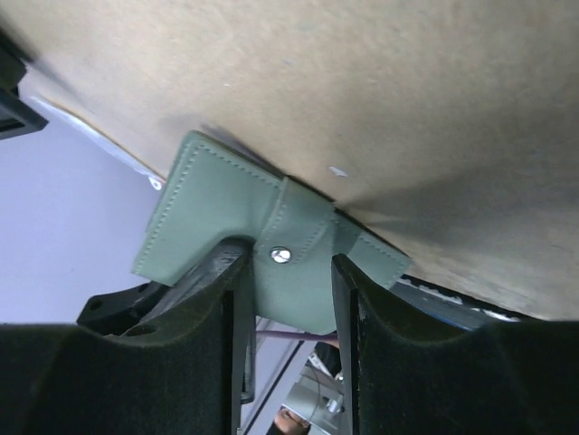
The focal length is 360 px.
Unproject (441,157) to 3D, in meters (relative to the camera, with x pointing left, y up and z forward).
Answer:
(-0.029, 0.013, 0.070)

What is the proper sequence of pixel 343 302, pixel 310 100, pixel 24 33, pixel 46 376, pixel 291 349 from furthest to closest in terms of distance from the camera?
1. pixel 291 349
2. pixel 24 33
3. pixel 343 302
4. pixel 310 100
5. pixel 46 376

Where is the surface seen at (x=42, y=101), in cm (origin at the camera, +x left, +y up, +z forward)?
(26.8, 12.7, 37.2)

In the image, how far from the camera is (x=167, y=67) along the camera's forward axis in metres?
0.105

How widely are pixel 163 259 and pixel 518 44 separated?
0.483ft

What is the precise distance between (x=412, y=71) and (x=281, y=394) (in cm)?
110.6

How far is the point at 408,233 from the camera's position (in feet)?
0.414

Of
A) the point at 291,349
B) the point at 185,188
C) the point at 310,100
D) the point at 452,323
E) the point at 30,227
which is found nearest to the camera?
the point at 310,100

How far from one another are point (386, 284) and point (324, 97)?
10.9 centimetres

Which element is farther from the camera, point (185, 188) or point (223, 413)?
point (185, 188)

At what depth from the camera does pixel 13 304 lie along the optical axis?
1.888 feet

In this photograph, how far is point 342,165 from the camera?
4.00 inches

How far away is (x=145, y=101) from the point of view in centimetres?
15.5

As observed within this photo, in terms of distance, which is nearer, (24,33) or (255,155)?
(255,155)

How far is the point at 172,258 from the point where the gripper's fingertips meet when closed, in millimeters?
53

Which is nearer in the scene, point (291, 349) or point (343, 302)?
point (343, 302)

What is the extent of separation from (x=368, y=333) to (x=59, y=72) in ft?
0.753

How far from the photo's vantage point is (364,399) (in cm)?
8.0

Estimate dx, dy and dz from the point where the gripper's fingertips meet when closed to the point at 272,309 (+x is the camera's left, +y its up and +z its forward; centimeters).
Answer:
(1.0, -2.6, 2.0)

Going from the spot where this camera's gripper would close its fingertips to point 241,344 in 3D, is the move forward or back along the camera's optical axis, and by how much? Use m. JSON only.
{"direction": "back", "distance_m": 0.043}

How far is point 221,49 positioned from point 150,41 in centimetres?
2.9

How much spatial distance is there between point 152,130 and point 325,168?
14.2 cm

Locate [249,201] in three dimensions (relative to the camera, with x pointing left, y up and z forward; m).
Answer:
(0.019, 0.008, 0.143)

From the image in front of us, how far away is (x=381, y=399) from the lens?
6.8cm

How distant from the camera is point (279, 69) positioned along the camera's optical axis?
0.073m

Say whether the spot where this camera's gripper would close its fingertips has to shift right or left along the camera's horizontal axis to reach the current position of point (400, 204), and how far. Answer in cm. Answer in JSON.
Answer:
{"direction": "right", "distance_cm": 3.2}

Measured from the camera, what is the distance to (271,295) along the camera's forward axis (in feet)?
0.539
